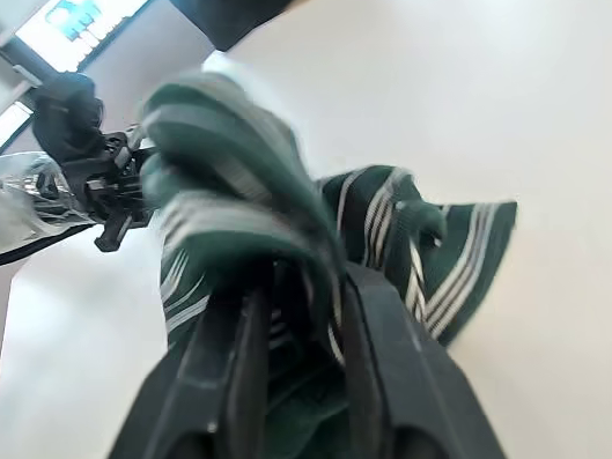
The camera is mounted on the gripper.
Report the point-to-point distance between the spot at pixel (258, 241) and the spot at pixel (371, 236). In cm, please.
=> 5.0
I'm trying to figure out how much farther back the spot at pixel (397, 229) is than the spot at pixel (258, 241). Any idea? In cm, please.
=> 3.8
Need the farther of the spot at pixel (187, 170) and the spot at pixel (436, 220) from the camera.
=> spot at pixel (436, 220)
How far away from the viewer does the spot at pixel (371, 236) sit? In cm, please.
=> 11.7
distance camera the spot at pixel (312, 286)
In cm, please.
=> 8.1
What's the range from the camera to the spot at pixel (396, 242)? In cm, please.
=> 11.5
